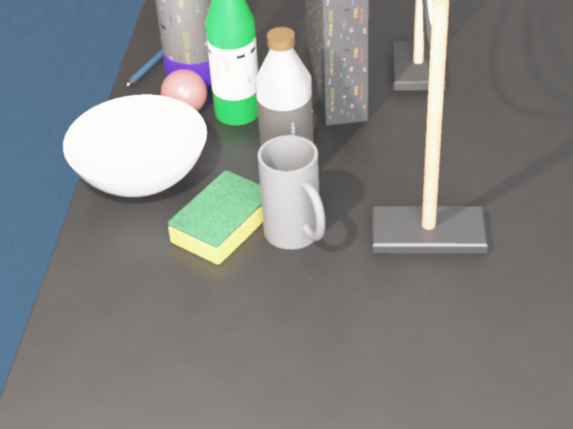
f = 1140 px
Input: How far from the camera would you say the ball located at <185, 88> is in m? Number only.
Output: 1.45
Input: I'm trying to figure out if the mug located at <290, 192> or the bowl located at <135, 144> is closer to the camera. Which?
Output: mug
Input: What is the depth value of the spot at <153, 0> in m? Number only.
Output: 1.71
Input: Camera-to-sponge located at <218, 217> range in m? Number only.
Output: 1.29
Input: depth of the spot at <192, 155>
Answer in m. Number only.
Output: 1.39
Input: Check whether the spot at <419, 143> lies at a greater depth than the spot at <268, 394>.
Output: Yes
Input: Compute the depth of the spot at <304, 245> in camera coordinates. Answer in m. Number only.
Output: 1.30
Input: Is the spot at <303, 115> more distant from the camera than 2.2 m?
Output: No
